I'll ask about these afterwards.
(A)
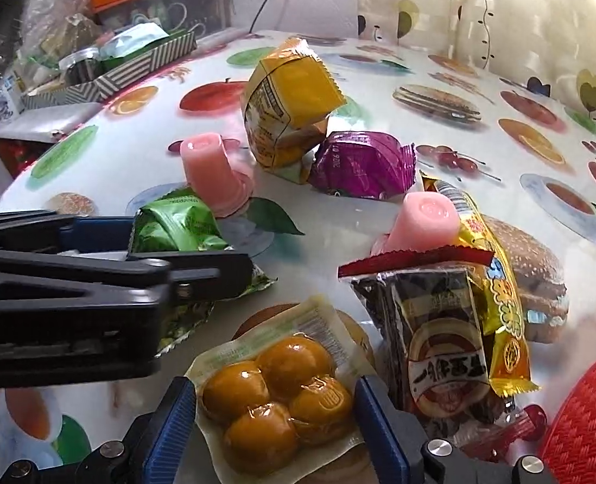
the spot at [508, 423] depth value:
10.6 centimeters.
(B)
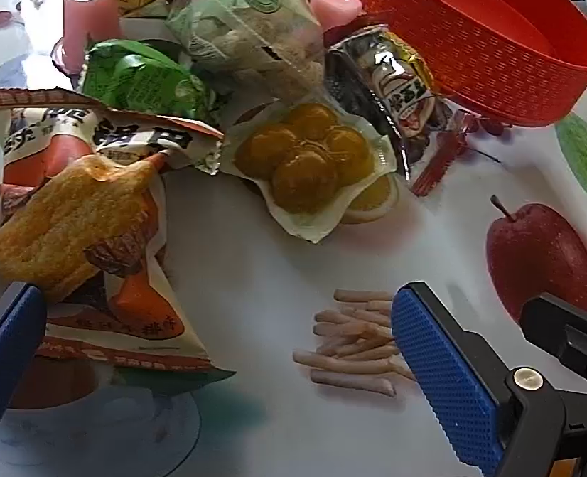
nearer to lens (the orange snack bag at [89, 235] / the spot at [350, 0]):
The orange snack bag at [89, 235].
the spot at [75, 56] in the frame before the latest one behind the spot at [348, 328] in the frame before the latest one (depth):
24.7 centimeters.
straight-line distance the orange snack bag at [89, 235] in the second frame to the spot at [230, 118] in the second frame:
10.5 centimeters.
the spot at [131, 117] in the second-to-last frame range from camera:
31.4 centimeters.
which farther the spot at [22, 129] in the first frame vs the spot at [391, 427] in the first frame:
The spot at [22, 129] in the first frame.
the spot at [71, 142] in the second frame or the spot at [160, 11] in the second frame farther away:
The spot at [160, 11] in the second frame.
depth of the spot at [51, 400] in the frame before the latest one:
12.1 centimeters.
